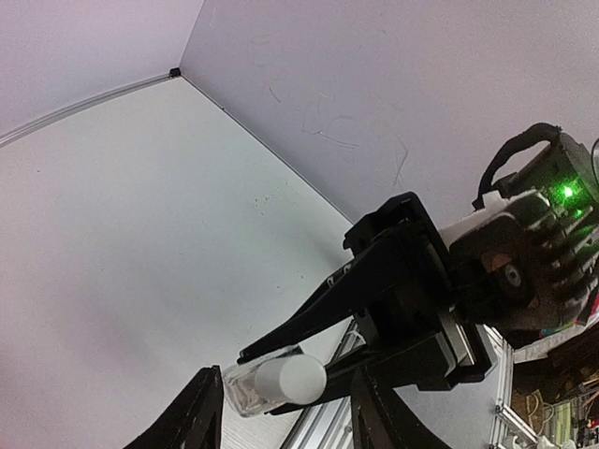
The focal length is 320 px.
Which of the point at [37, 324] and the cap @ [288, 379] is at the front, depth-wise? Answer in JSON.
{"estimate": "cap @ [288, 379]"}
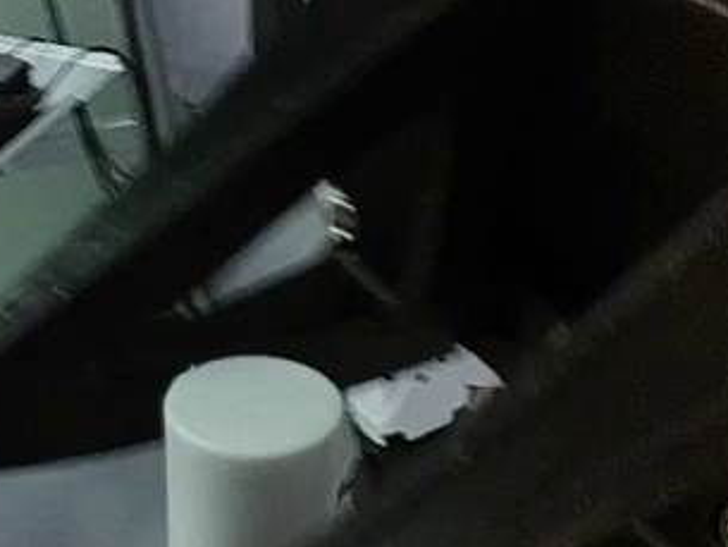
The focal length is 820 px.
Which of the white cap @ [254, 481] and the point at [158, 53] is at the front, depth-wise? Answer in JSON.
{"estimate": "white cap @ [254, 481]"}
